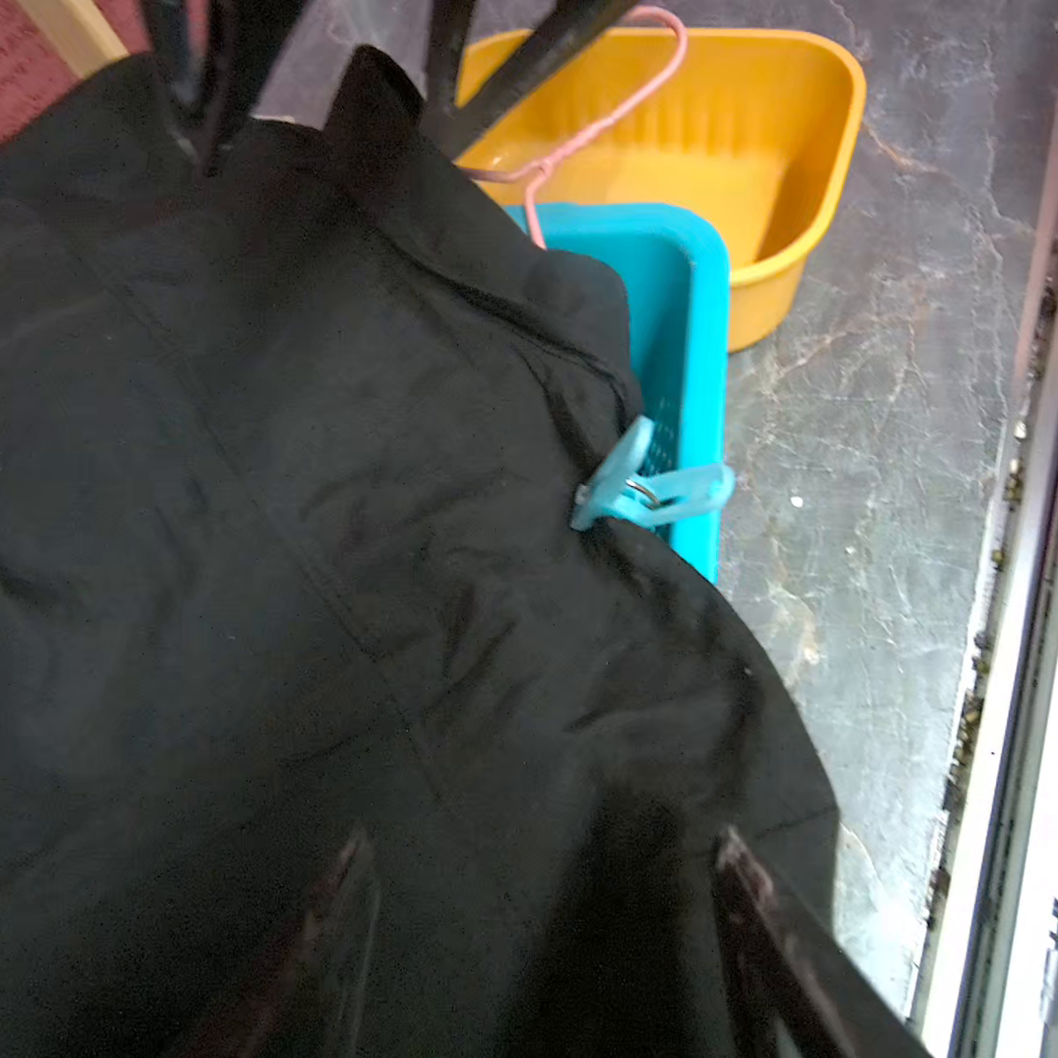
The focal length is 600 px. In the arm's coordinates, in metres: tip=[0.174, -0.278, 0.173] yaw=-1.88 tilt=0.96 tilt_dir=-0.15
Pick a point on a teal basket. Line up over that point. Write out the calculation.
Teal basket: pixel (658, 245)
Spot straight below the gripper: (632, 856)
Error right in the picture ~ 0.032 m
Error up in the picture ~ 0.192 m
Picture right, in the arm's axes = (cos(yaw), sin(yaw)) = (cos(-1.88), sin(-1.88)) = (-0.304, -0.953)
Picture up, in the arm's axes = (-sin(yaw), cos(yaw)) = (0.953, -0.304)
Move = error right * picture right + error up * picture up = 0.032 * (-0.304, -0.953) + 0.192 * (0.953, -0.304) = (0.173, -0.089) m
New position = tip + move = (0.174, -0.278) + (0.173, -0.089) = (0.347, -0.367) m
Length of the move = sqrt(0.173**2 + (-0.089)**2) = 0.195 m
Lined up already (within 0.02 m)? 0.195 >= 0.02, so no
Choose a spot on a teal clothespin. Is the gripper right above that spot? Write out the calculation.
Teal clothespin: pixel (676, 495)
Spot straight below the gripper: (632, 856)
Error right in the picture ~ 0.028 m
Error up in the picture ~ 0.083 m
Picture right, in the arm's axes = (cos(yaw), sin(yaw)) = (cos(-1.88), sin(-1.88)) = (-0.304, -0.953)
Picture up, in the arm's axes = (-sin(yaw), cos(yaw)) = (0.953, -0.304)
Move = error right * picture right + error up * picture up = 0.028 * (-0.304, -0.953) + 0.083 * (0.953, -0.304) = (0.071, -0.052) m
New position = tip + move = (0.174, -0.278) + (0.071, -0.052) = (0.245, -0.330) m
Length of the move = sqrt(0.071**2 + (-0.052)**2) = 0.088 m
Lined up (within 0.02 m)? 0.088 >= 0.02, so no
